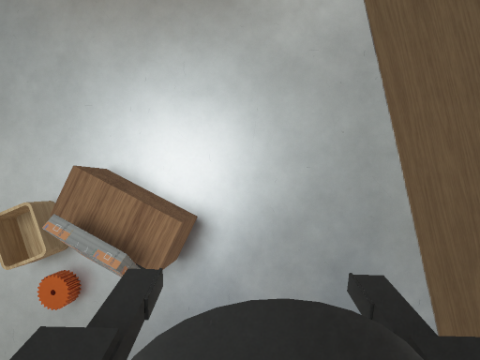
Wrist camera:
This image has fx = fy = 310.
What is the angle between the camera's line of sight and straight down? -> ~7°
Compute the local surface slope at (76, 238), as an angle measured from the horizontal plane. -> ~29°
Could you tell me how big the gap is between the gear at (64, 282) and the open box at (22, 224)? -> ~2.3 cm
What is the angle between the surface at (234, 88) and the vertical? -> ~90°
